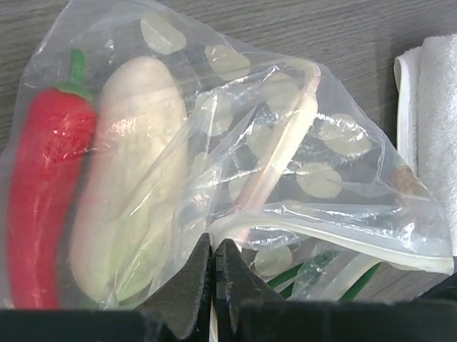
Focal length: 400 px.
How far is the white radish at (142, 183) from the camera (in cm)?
20.4
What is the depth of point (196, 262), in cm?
11.6
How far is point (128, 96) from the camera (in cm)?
20.4
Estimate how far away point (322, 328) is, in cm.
3.3
